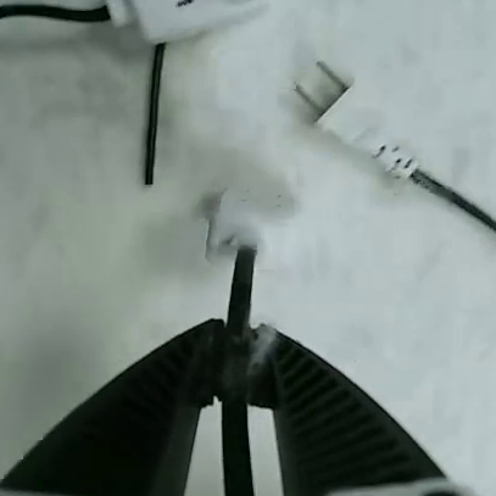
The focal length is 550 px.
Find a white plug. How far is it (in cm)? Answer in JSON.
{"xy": [174, 5], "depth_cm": 20.1}
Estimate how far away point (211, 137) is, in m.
0.216
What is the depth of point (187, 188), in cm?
21.8
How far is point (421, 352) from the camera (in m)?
0.218
